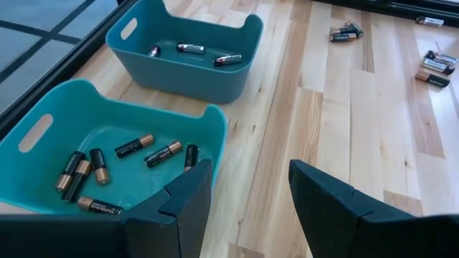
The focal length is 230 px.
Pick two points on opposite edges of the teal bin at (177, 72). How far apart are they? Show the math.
True size: about 22.2 cm
Edge pixels: (106, 39), (252, 61)
Size in pixels = sqrt((252 - 106)^2 + (61 - 39)^2) = 148 px
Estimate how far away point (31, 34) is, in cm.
164.8
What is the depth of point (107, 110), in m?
0.30
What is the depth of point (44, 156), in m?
0.26
